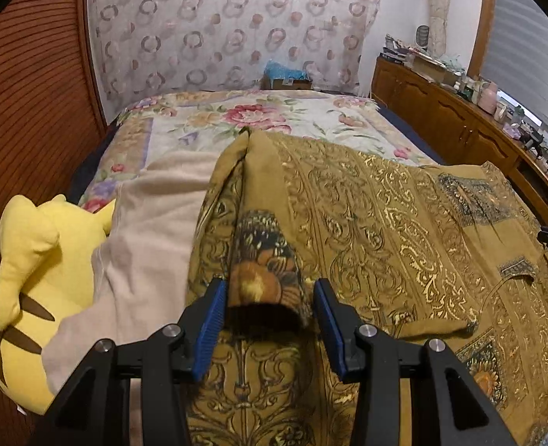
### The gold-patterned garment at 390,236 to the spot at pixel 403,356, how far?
13.9 cm

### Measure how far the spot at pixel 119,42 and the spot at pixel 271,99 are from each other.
It comes to 129.1 cm.

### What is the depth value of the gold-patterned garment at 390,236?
Roughly 18.7 cm.

